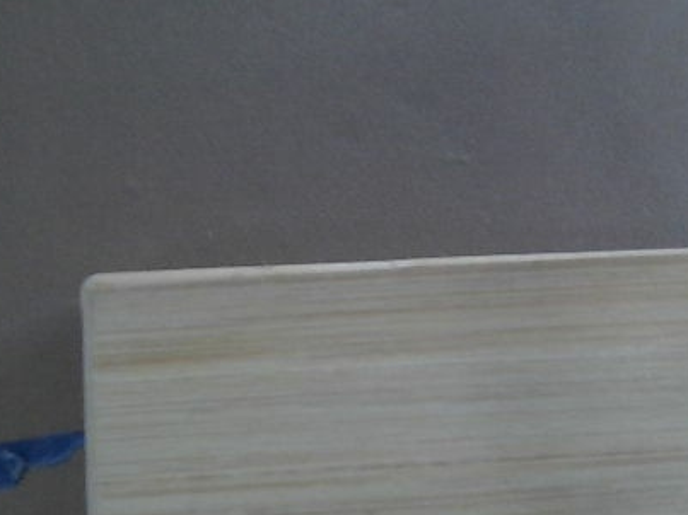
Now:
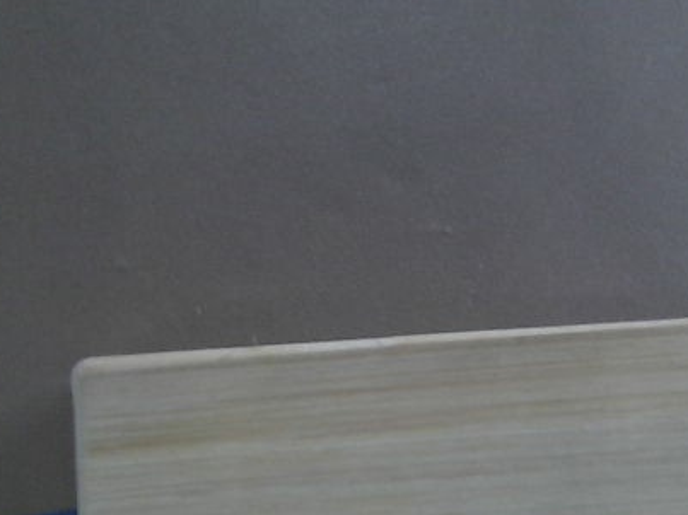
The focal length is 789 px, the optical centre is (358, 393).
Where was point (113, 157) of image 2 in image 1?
[126, 76]
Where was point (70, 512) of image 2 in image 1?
[77, 433]
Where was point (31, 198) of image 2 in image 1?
[42, 116]
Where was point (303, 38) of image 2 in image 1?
out of view
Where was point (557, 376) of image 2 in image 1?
[573, 301]
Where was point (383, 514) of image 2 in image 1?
[394, 436]
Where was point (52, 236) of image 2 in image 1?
[62, 154]
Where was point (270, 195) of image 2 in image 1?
[284, 118]
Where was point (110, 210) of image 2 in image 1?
[121, 130]
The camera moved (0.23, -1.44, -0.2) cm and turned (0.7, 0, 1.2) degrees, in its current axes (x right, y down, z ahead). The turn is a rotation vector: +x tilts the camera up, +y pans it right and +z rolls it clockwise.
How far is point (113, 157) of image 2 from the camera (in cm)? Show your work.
Match in image 1: (126, 76)
Lens distortion: small
Corrected for the turn = (126, 76) rotated by (-0.7, 0, -1.2) degrees = (121, 92)
Parallax in y = 92 - 157 = -65 px
Pixels from centre = 92 - 393 = -301 px
Depth = (focal length * move down - pixels from centre * move ahead) / parallax = (789 * (-1.44) - (-301) * (-0.2)) / (-65) = (-1136.16 - 60.2) / (-65) = -1196.36 / (-65) = 18.4 cm
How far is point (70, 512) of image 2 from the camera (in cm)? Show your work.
Match in image 1: (77, 433)
Lens distortion: small
Corrected for the turn = (77, 433) rotated by (-0.7, 0, -1.2) degrees = (78, 449)
Parallax in y = 449 - 512 = -63 px
Pixels from centre = 449 - 393 = 56 px
Depth = (focal length * move down - pixels from centre * move ahead) / parallax = (789 * (-1.44) - 56 * (-0.2)) / (-63) = (-1136.16 - (-11.2)) / (-63) = -1124.96 / (-63) = 17.9 cm
